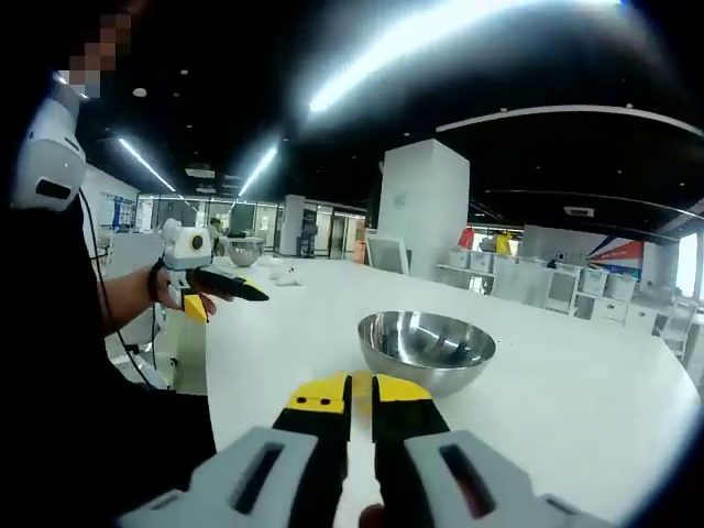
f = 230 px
Of the bowl at (427, 350) and the point at (440, 164), the one farther from the camera is the point at (440, 164).
The distance from the camera to the point at (501, 283) comes out to 7.3 ft.
Seen from the camera, of the point at (267, 154) and the point at (428, 92) the further one is the point at (267, 154).
In this photo, of the point at (336, 265) and the point at (196, 172), the more distant one is the point at (196, 172).
Measured point to point, the point at (428, 92) and the bowl at (427, 350) are 9.5 ft apart.
The picture puts the point at (215, 186) at a depth of 18.4 ft.
A string stretched from the point at (501, 283) to the point at (267, 154) would measure 15.9 ft.
The straight-line distance between the point at (440, 164) and the point at (215, 186) is 20.3 ft.
